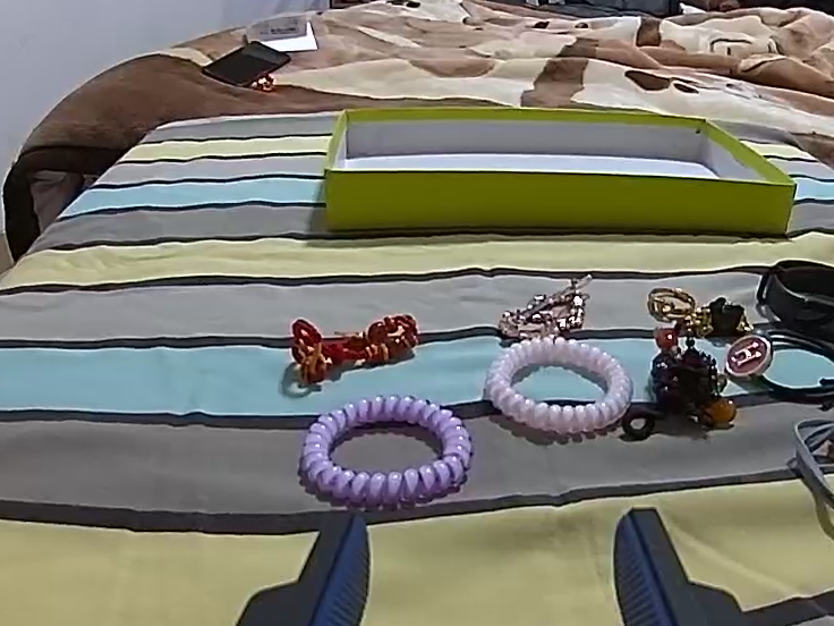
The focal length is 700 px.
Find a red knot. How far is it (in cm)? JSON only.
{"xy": [347, 344], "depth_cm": 26.5}
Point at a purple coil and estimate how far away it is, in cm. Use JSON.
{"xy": [386, 451], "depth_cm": 22.2}
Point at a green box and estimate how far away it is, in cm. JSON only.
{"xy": [555, 200], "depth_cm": 37.2}
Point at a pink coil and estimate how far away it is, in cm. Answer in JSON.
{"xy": [559, 387], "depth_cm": 25.5}
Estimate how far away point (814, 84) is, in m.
1.13
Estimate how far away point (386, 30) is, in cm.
124.1
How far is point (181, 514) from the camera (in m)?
0.19
